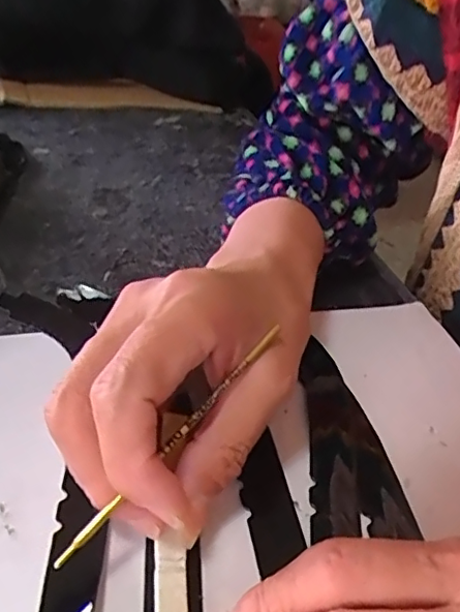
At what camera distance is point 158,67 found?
0.612 m

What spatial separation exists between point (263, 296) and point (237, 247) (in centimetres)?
7.0

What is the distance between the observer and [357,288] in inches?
13.71

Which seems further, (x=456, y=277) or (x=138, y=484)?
(x=456, y=277)

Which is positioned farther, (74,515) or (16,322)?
(16,322)

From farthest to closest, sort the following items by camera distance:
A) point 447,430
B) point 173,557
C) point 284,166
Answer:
point 284,166
point 447,430
point 173,557

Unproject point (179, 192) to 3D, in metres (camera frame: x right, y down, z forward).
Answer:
(-0.034, -0.075, 0.421)

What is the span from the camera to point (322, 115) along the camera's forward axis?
370 mm

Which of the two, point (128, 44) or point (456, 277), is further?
point (128, 44)

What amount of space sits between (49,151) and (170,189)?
102mm

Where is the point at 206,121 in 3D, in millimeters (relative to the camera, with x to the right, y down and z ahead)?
(-20, -157, 548)

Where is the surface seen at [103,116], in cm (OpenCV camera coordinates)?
(-10.3, -15.4, 52.5)

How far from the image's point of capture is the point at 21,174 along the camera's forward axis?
16.36 inches

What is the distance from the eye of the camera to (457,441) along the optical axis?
24.7 cm

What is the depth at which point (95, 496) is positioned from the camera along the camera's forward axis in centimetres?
18.0

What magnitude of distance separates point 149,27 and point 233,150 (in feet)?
0.575

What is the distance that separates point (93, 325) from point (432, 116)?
0.208 meters

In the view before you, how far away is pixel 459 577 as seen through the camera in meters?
0.145

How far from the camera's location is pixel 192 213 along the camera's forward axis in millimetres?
401

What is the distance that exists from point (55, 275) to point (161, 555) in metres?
0.183

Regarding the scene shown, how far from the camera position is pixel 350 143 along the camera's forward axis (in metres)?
0.367

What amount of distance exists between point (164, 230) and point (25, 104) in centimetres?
22.1

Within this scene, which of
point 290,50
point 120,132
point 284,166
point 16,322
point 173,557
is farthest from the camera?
point 120,132
